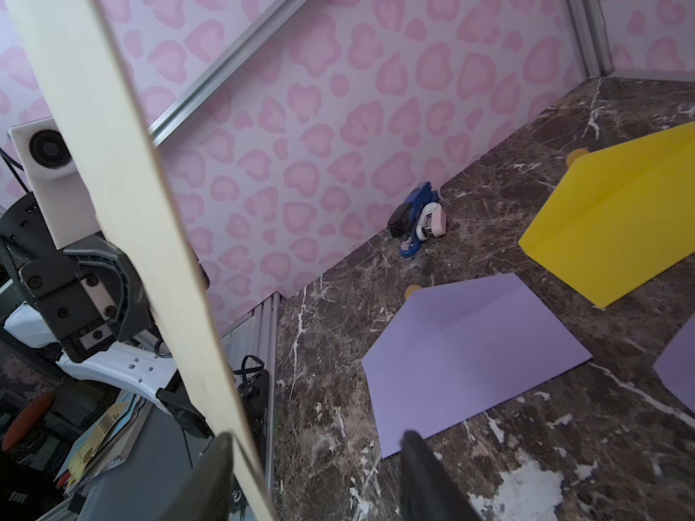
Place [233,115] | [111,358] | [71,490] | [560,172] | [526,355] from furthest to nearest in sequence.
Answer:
[71,490], [233,115], [560,172], [111,358], [526,355]

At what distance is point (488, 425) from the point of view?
0.340m

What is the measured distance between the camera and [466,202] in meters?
0.591

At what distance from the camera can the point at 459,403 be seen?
1.207ft

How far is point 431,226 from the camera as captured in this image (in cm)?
56.6

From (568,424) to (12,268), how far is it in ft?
1.528

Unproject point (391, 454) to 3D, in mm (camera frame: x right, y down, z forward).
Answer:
(45, 191, 369)

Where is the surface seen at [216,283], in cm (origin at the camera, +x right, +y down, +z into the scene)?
(-30.4, 4.9, 75.0)

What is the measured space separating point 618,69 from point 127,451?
3.699 feet

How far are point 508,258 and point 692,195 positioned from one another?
173mm

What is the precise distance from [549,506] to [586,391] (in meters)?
0.094

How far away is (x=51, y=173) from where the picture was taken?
0.613 ft

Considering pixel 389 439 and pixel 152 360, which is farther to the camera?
pixel 152 360

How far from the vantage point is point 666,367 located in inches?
11.30

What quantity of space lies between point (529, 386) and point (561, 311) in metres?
0.086

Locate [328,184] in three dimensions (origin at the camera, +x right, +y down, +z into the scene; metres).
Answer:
(-0.043, -0.145, 0.687)

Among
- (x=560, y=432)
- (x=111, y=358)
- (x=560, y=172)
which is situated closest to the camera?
(x=560, y=432)

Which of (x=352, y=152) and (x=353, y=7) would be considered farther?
(x=352, y=152)

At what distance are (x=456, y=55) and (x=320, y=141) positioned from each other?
0.270 meters

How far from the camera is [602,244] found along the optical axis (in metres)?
0.397

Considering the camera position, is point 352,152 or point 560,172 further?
point 352,152

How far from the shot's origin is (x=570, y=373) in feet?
1.090

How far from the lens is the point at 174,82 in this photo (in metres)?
0.555
